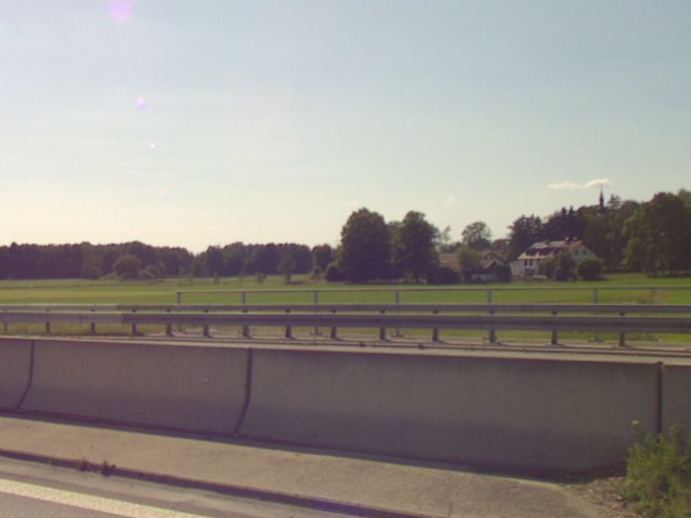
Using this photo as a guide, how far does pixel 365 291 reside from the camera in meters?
25.0

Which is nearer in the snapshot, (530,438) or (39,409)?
(530,438)

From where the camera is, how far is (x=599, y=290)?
22.2 m

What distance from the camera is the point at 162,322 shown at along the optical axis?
2706cm

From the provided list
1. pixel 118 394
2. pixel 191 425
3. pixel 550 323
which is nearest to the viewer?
pixel 191 425

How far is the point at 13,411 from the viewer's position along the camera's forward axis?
34.6 feet

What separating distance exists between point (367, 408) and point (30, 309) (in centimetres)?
2396

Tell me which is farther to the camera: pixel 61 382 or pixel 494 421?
pixel 61 382

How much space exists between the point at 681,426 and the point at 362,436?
7.85ft

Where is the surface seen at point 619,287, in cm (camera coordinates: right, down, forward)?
(546, 58, 2192)

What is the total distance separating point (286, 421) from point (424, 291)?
616 inches

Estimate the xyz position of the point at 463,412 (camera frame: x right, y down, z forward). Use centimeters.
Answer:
(88, 115, 804)

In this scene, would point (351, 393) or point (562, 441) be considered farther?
point (351, 393)

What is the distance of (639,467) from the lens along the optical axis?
23.6ft

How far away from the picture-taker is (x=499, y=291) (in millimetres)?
23286

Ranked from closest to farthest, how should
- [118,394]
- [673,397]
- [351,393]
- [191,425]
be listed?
1. [673,397]
2. [351,393]
3. [191,425]
4. [118,394]

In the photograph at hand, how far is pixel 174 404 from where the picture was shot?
31.3 ft

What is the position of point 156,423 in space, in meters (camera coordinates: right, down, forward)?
(-1.80, 1.53, 9.48)

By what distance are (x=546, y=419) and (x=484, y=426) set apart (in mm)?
458

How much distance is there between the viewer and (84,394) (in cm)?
1019

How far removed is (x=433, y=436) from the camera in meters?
8.02

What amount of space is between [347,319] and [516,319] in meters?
4.04

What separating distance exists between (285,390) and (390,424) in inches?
43.3
